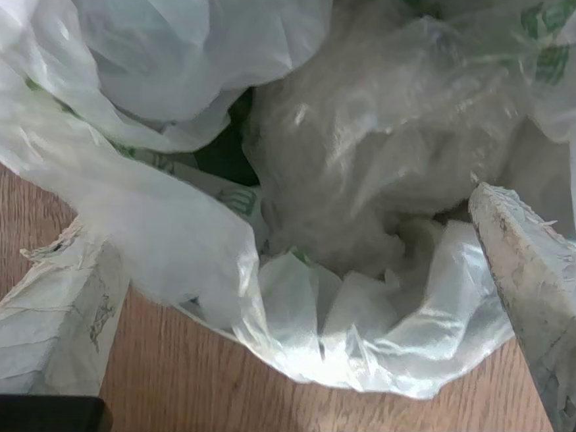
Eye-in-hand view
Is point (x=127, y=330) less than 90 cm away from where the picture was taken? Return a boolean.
True
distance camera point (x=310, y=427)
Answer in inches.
18.4 in.
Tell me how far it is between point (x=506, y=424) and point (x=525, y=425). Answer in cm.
2.2 cm.
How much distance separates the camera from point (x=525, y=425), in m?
0.468 m.
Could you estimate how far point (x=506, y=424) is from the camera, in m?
0.467 m.
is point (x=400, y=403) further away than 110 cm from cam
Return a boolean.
False
